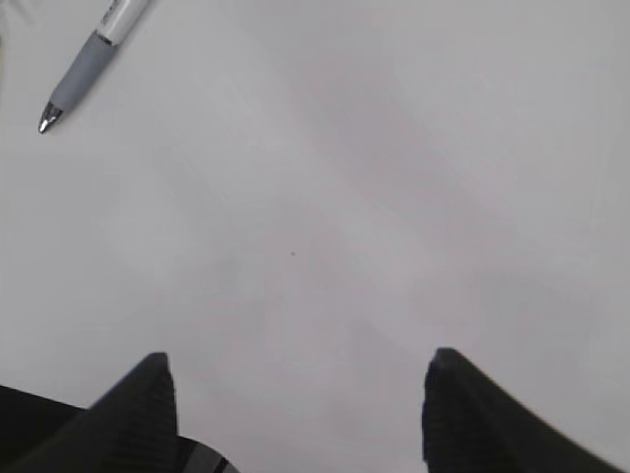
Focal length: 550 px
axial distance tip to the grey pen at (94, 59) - 169mm
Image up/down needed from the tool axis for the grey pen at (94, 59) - up
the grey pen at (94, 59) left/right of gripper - left
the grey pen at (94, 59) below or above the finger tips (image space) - above
